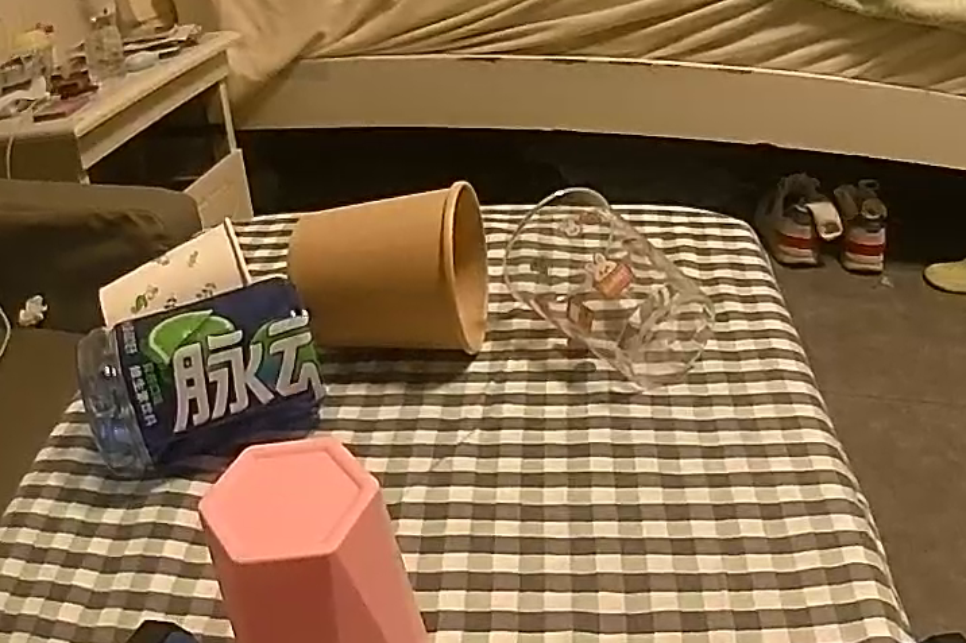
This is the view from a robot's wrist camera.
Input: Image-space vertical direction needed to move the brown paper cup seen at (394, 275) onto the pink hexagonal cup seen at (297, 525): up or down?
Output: Down
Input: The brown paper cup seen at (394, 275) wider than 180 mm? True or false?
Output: False
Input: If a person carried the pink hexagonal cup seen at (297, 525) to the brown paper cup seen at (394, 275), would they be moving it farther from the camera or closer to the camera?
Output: Farther
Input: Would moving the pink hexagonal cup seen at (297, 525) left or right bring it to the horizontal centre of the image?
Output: Right
